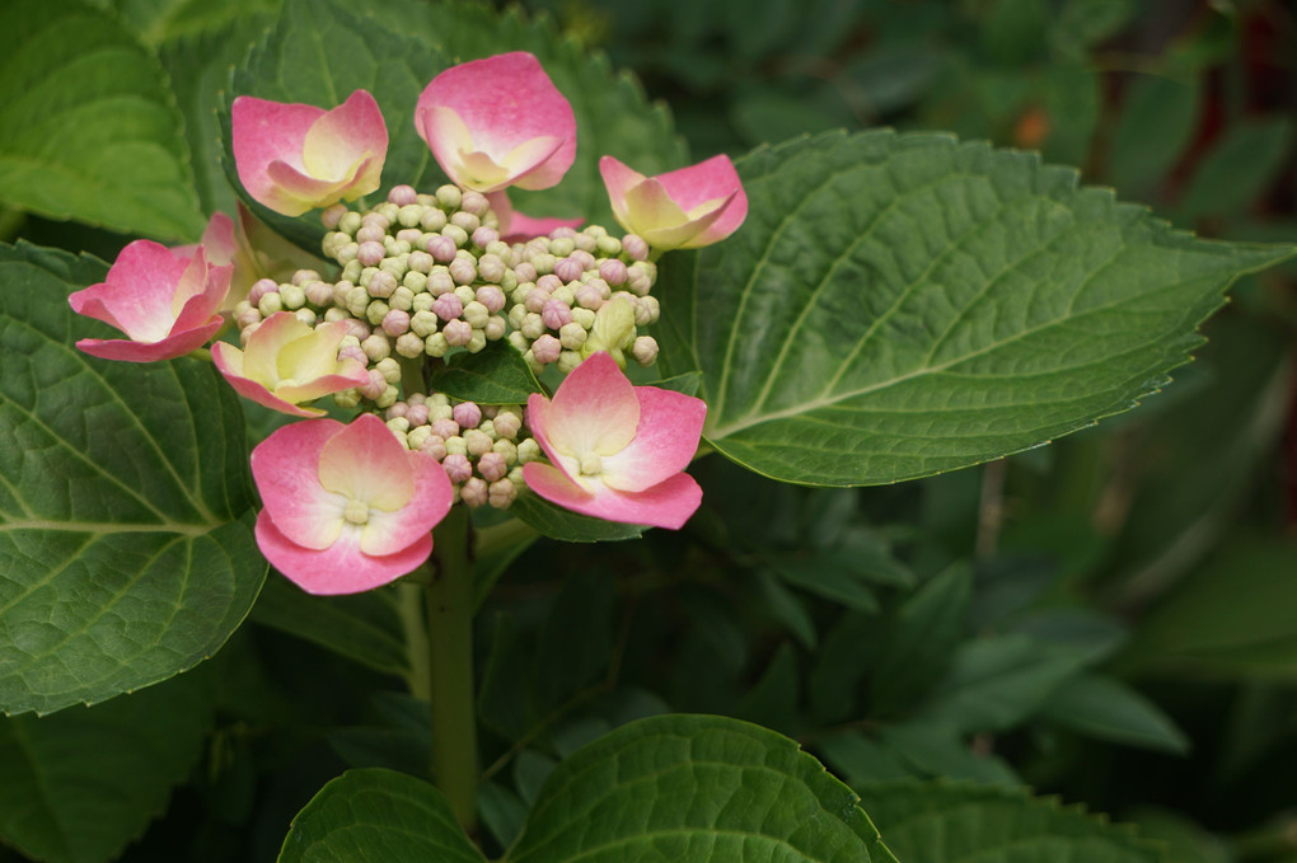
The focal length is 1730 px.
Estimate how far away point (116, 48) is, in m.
0.38
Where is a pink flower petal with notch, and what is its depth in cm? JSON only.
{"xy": [337, 561], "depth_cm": 28.6}
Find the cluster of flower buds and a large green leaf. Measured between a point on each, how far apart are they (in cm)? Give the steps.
Cluster of flower buds: pixel (429, 322), depth ≈ 30.2 cm
Large green leaf: pixel (378, 821), depth ≈ 31.3 cm
Gap across the image ≈ 9.1 cm
Depth gap = 31.3 - 30.2 = 1.1 cm
Distance = √(gap across the image² + depth gap²) = √(9.1² + 1.1²) = 9.2 cm
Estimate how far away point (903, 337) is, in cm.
36.2
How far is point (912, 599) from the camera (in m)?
0.43
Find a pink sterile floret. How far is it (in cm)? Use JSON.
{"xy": [345, 505], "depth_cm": 29.2}
